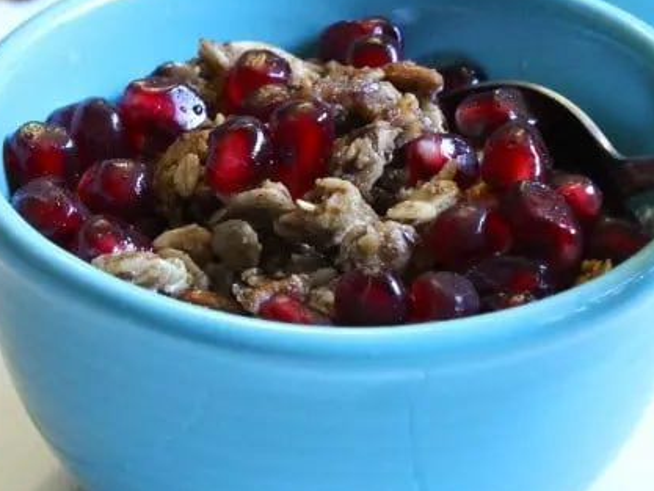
Looking through the camera, the blue ceramic bowl @ column 333, row 400 is about 46.6 cm away.
Along the camera's viewing axis, the pomegranate seed @ column 301, row 143 is 51.9 cm out.
The camera sees the bowl rim @ column 286, row 336 at a depth of 46.4 cm.
The estimated depth of the spot at column 47, row 162 from the camera is 52.2 cm.
